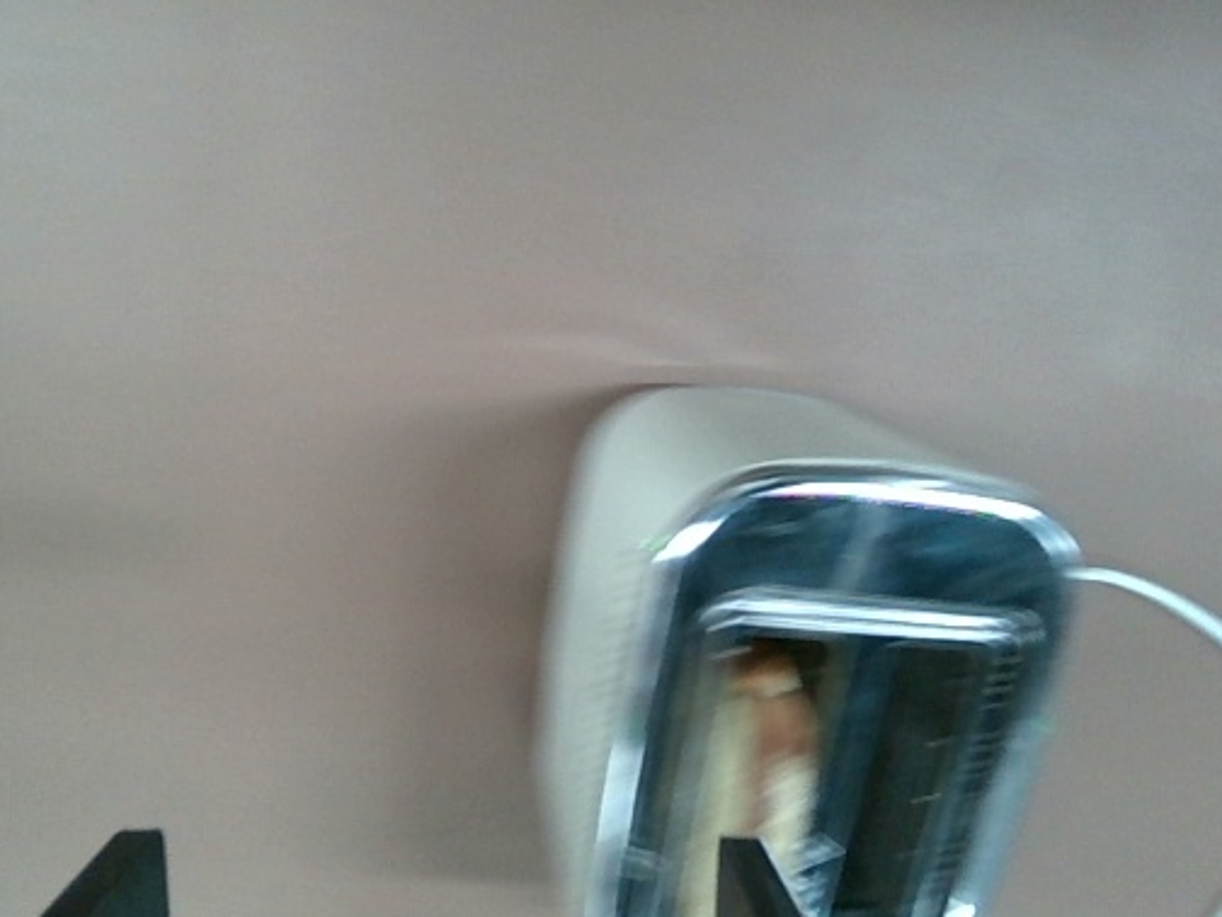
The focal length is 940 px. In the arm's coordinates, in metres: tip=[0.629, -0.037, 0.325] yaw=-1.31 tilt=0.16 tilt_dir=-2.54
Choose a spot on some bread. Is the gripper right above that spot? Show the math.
Bread: at (774, 743)
Spot straight below the gripper: (449, 464)
Error right in the picture ~ 0.113 m
Error up in the picture ~ -0.066 m
Picture right, in the arm's axes = (cos(yaw), sin(yaw)) = (cos(-1.31), sin(-1.31)) = (0.258, -0.966)
Picture up, in the arm's axes = (-sin(yaw), cos(yaw)) = (0.966, 0.258)
Move = error right * picture right + error up * picture up = 0.113 * (0.258, -0.966) + (-0.066) * (0.966, 0.258) = (-0.035, -0.126) m
Target = tip + move = (0.629, -0.037) + (-0.035, -0.126) = (0.594, -0.163) m
Distance to move = sqrt((-0.035)**2 + (-0.126)**2) = 0.131 m
Lined up (within 0.02 m)? 0.131 >= 0.02, so no
